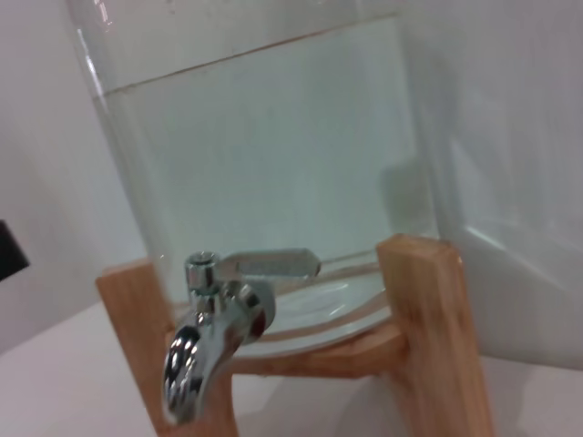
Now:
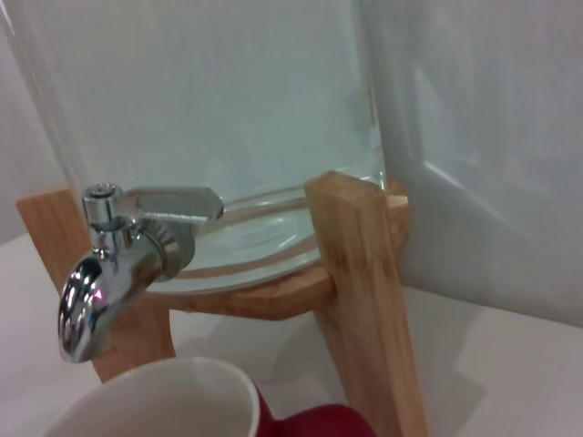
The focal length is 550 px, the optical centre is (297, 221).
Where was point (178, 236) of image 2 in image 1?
[262, 298]
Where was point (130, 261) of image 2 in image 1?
[224, 325]
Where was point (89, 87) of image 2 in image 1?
[179, 170]
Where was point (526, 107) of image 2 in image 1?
[561, 171]
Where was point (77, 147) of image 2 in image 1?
[163, 224]
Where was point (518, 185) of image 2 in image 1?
[560, 243]
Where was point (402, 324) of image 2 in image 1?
[477, 376]
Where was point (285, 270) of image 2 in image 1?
[359, 329]
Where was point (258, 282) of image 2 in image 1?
[334, 342]
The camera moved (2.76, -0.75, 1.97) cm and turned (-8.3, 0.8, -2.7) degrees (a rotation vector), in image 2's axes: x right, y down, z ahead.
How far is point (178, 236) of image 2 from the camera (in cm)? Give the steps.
Match in image 1: (262, 298)
Lens distortion: small
Without the rotation = (262, 298) rotated by (8.3, -0.8, 2.7) degrees = (253, 216)
Shift in x = 253 - 178 = 75 px
Pixels from centre = 253 - 297 = -44 px
Depth = (focal length * move right - pixels from centre * move ahead) / shift = (550 * 2.76 - (-44) * 1.97) / 75 = (1518 - (-86.68)) / 75 = 1604.68 / 75 = 21.4 cm
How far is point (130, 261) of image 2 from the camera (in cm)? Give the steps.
Match in image 1: (224, 325)
Lens distortion: small
Without the rotation = (224, 325) rotated by (8.3, -0.8, 2.7) degrees = (215, 241)
Shift in x = 215 - 130 = 85 px
Pixels from centre = 215 - 297 = -82 px
Depth = (focal length * move right - pixels from centre * move ahead) / shift = (550 * 2.76 - (-82) * 1.97) / 85 = (1518 - (-161.54)) / 85 = 1679.54 / 85 = 19.8 cm
